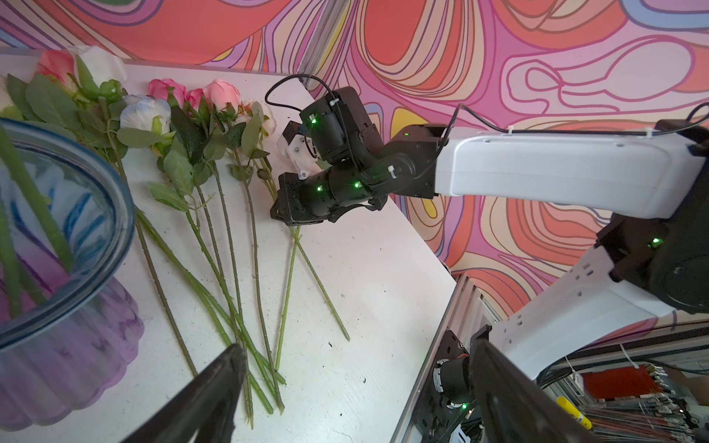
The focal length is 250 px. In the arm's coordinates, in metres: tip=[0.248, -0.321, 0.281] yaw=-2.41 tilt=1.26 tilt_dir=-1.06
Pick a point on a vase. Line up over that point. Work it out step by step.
Vase: pixel (76, 299)
Spot straight below the gripper: (211, 421)
Gap right in the picture ≈ -0.097 m
Gap up in the picture ≈ 0.020 m
Picture right, in the arm's axes = (cos(yaw), sin(yaw)) = (cos(-2.41), sin(-2.41)) = (-0.744, -0.668)
Picture up, in the arm's axes = (-sin(yaw), cos(yaw)) = (0.668, -0.744)
Move = gap right · picture right + gap up · picture up = -0.097 · (-0.744, -0.668) + 0.020 · (0.668, -0.744) = (0.086, 0.050) m
New position = tip + move = (0.248, -0.321) + (0.086, 0.050) = (0.334, -0.271) m
Distance to move = √(0.086² + 0.050²) = 0.099 m
Lined up before moving (within 0.02 m)? 0.099 ≥ 0.02, so no
